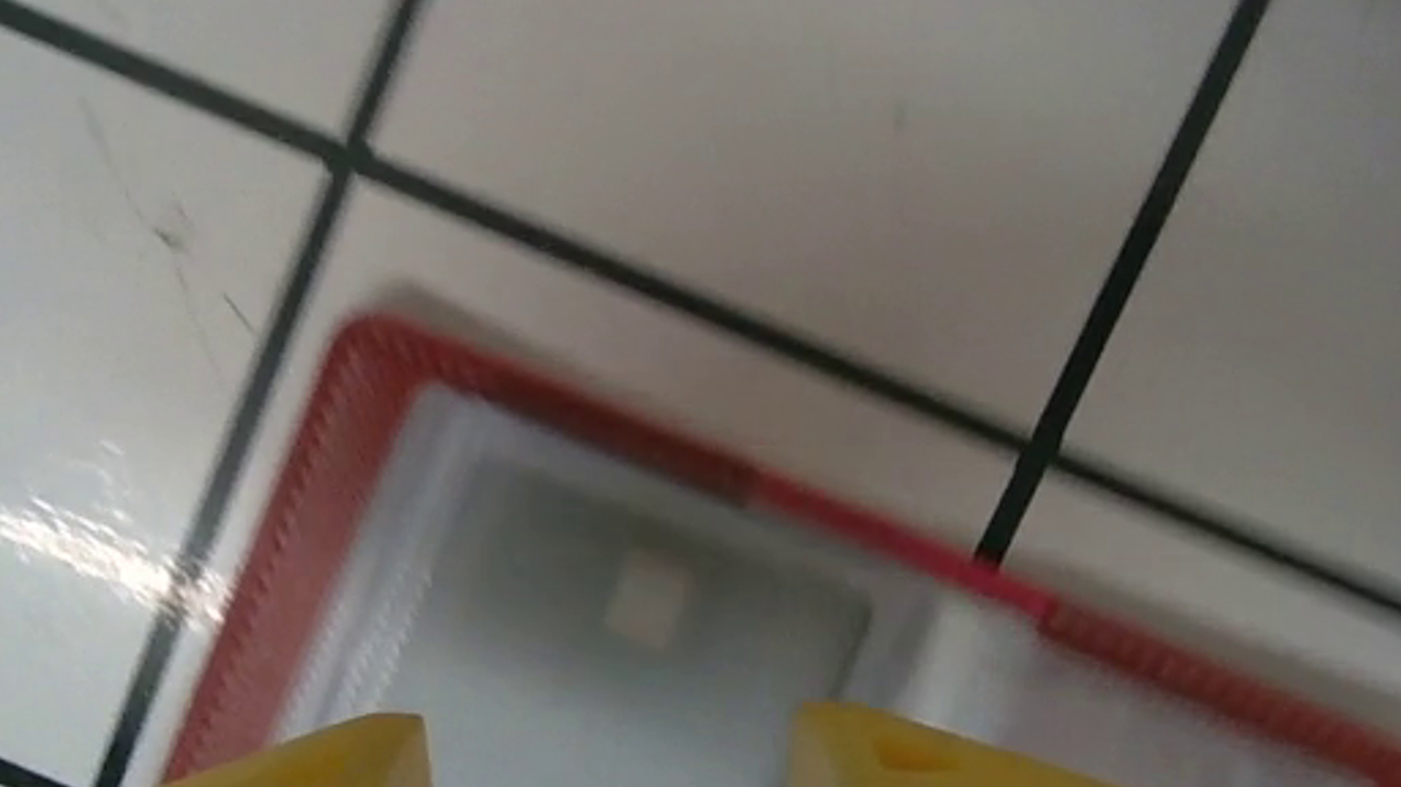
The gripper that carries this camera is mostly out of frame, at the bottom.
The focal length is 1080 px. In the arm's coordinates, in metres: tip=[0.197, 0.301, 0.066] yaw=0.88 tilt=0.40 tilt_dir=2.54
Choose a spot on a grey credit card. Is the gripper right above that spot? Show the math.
Grey credit card: pixel (613, 714)
Going straight down, the gripper lands at: (619, 604)
Error right in the image ≈ -0.001 m
Error up in the image ≈ -0.015 m
Image right, in the arm's axes = (cos(yaw), sin(yaw)) = (cos(0.88), sin(0.88)) = (0.637, 0.771)
Image up, in the arm's axes = (-sin(yaw), cos(yaw)) = (-0.771, 0.637)
Move = error right * image right + error up * image up = -0.001 * (0.637, 0.771) + (-0.015) * (-0.771, 0.637) = (0.011, -0.010) m
Target = tip + move = (0.197, 0.301) + (0.011, -0.010) = (0.208, 0.291) m
Distance to move = sqrt(0.011^2 + (-0.010)^2) = 0.015 m
Lined up (within 0.02 m)? 0.015 < 0.02, so yes
